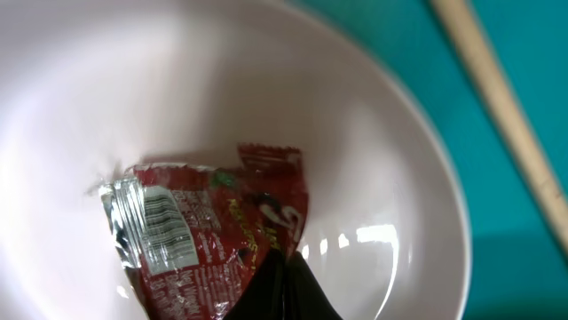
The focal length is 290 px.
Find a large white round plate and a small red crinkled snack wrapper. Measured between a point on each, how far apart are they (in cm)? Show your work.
Large white round plate: pixel (140, 79), depth ≈ 9.1 cm
Small red crinkled snack wrapper: pixel (200, 218), depth ≈ 10.3 cm
Difference in the image plane ≈ 4.9 cm
Depth difference = 10.3 - 9.1 = 1.2 cm
Distance = √(difference in the image plane² + depth difference²) = √(4.9² + 1.2²) = 5.0 cm
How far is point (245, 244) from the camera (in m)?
0.104
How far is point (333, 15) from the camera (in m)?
0.086
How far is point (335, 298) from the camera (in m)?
0.117
